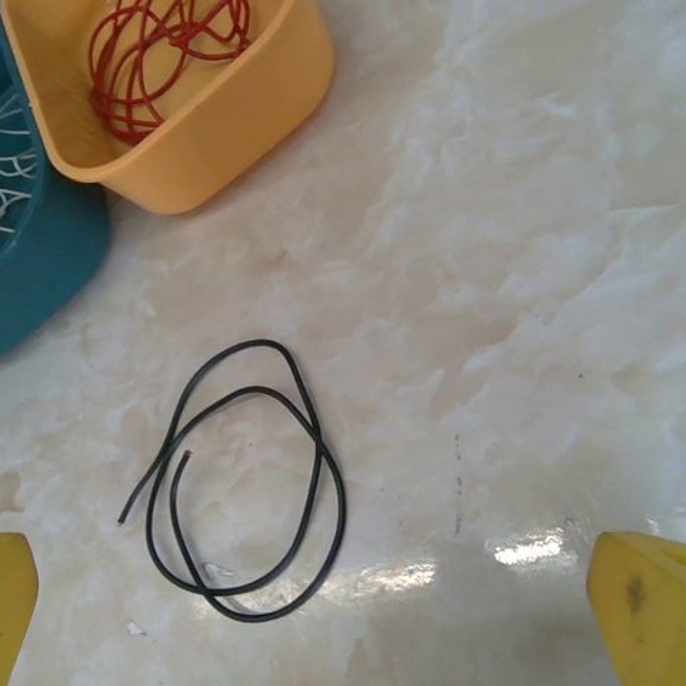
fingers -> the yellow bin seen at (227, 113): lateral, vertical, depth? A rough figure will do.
Left 4 centimeters, up 6 centimeters and forward 22 centimeters.
